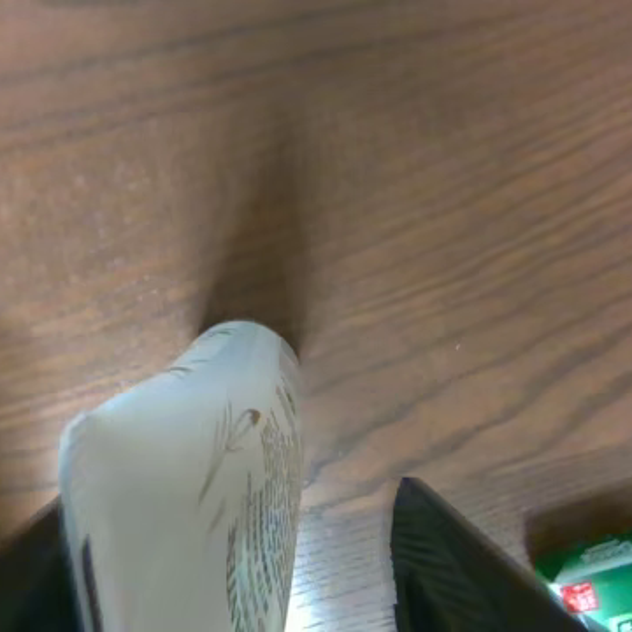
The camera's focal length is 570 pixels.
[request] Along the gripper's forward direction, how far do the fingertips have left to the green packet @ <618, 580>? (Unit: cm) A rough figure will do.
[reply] 9 centimeters
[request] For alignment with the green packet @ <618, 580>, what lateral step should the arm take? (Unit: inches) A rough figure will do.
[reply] right by 6 inches
